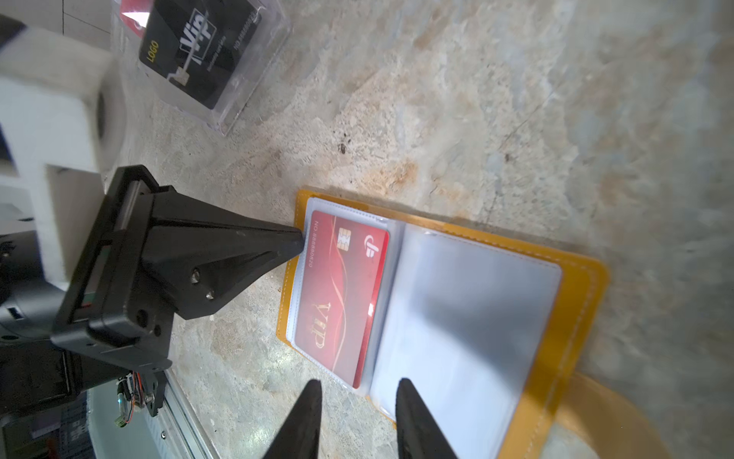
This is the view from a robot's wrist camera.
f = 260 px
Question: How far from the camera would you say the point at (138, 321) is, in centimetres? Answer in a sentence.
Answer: Along the camera's viewing axis, the point at (138, 321) is 11.7 cm out.

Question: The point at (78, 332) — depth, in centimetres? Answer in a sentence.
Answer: The camera is separated from the point at (78, 332) by 10.3 cm.

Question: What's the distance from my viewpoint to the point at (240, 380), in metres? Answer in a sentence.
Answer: The z-distance from the camera to the point at (240, 380) is 0.241 m.

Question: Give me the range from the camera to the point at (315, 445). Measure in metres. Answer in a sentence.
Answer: From where the picture was taken, the point at (315, 445) is about 0.073 m away.

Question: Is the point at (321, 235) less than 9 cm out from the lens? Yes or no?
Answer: no

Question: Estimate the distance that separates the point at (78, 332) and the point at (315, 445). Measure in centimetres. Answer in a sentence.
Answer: The vector from the point at (78, 332) to the point at (315, 445) has a length of 10.6 cm.

